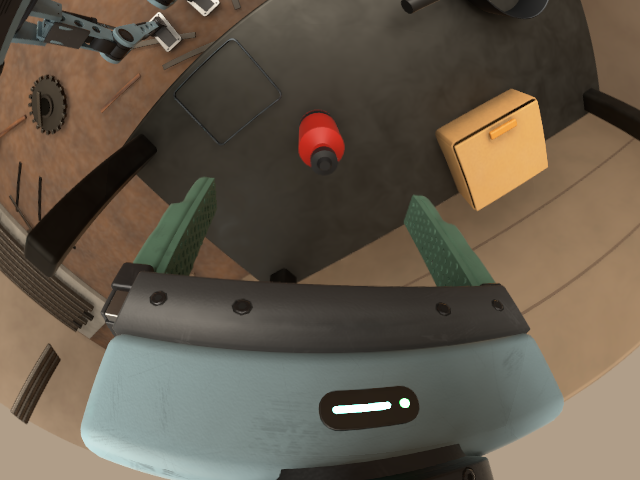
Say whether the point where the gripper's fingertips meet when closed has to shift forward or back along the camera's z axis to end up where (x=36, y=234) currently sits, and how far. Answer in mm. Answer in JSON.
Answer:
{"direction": "forward", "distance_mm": 28}

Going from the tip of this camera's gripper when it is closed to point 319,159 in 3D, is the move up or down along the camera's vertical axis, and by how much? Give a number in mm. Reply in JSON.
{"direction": "up", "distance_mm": 69}

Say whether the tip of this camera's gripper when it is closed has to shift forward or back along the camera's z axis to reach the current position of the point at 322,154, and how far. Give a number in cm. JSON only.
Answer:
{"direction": "forward", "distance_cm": 15.0}

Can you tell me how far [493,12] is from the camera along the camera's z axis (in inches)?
10.60

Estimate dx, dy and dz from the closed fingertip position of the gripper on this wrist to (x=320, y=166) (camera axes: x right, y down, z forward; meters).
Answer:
(0.003, -0.061, 0.152)

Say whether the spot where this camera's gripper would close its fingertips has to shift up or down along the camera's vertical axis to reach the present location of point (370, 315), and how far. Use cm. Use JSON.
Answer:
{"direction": "down", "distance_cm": 4.0}

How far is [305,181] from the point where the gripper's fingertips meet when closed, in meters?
0.352

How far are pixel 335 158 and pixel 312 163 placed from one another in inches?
1.06

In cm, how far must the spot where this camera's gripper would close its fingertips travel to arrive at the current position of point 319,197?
36.9

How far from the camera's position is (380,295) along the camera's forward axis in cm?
6.8

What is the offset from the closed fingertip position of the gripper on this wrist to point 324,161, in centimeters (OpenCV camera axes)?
(0.7, -6.6, 14.9)

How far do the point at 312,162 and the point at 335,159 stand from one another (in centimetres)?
2.7

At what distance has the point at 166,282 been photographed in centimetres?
6.0

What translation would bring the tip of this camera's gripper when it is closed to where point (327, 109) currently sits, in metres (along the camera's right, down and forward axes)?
(0.014, -0.188, 0.259)

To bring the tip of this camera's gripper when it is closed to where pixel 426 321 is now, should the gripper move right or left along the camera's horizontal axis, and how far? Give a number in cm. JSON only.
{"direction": "right", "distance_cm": 2.8}

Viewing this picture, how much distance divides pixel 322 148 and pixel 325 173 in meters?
0.030

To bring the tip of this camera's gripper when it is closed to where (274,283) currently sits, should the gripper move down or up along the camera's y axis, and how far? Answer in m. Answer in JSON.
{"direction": "down", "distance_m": 0.033}

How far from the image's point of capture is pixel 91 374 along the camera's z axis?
2.228 metres

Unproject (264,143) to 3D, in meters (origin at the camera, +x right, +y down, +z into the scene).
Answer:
(-0.094, -0.163, 0.440)

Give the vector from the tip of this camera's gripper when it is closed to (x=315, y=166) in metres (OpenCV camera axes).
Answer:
(-0.003, -0.063, 0.159)
